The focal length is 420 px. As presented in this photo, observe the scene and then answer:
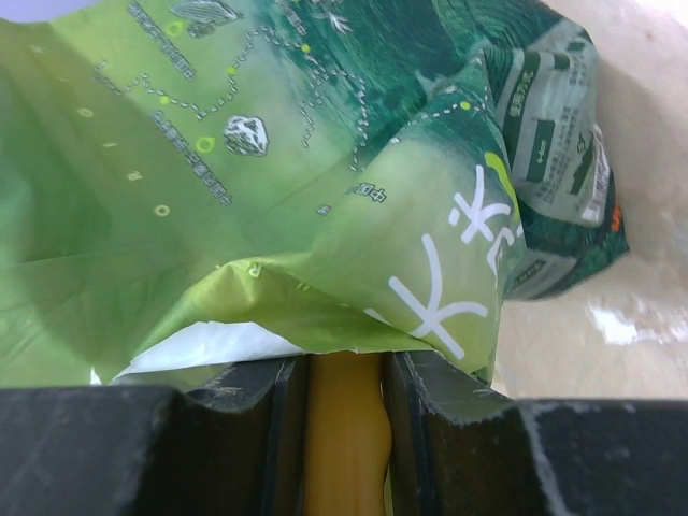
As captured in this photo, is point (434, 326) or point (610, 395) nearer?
point (434, 326)

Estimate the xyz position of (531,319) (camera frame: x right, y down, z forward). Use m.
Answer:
(0.100, 0.031, 0.236)

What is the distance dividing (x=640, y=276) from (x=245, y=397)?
0.644 feet

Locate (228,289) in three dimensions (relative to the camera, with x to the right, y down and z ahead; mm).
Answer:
(-27, 5, 92)

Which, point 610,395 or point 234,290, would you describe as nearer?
point 234,290

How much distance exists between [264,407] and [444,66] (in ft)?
0.40

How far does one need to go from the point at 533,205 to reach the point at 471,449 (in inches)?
5.05

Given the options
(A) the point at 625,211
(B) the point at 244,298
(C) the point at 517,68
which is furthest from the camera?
(A) the point at 625,211

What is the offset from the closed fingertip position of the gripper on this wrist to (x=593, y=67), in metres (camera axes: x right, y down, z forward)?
(0.090, -0.090, 0.003)

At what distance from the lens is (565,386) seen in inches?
8.99

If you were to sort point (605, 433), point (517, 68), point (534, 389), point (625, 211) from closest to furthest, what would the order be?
point (605, 433) → point (517, 68) → point (625, 211) → point (534, 389)

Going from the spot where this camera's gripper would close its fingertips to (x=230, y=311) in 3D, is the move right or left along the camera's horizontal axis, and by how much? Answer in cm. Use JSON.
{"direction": "left", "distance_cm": 2.5}

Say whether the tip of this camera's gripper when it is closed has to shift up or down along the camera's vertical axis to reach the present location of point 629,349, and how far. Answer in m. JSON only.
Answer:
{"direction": "down", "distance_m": 0.024}

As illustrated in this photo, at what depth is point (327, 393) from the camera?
0.343ft

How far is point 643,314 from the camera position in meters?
0.20

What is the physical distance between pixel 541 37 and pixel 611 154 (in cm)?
7.6

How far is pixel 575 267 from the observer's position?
6.86 inches

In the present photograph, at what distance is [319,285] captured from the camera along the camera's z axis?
9.6 cm

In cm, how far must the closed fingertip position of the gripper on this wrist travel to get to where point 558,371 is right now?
14.6

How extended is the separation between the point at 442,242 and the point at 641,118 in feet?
0.47

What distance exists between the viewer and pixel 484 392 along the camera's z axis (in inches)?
2.95

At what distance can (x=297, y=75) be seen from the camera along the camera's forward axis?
0.433 feet

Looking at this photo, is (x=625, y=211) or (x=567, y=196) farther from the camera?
(x=625, y=211)

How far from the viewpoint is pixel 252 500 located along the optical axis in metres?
0.06

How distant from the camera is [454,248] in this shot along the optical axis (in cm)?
11.1

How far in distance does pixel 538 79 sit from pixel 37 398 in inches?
6.40

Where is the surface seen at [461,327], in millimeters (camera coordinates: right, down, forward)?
(28, 16, 110)
